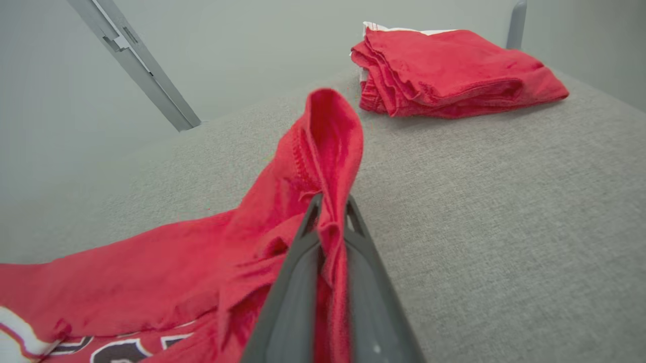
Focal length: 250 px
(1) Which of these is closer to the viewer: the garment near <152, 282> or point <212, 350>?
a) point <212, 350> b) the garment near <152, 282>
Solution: a)
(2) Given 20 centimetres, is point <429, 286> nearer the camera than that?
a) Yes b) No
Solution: a)
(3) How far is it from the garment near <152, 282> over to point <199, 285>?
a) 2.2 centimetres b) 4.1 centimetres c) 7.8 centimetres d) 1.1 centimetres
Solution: b)
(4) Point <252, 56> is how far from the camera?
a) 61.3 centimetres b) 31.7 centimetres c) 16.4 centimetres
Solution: a)
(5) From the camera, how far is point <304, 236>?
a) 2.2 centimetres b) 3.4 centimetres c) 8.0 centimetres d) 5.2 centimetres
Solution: c)
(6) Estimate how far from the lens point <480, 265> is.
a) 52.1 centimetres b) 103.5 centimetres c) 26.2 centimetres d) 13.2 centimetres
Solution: d)
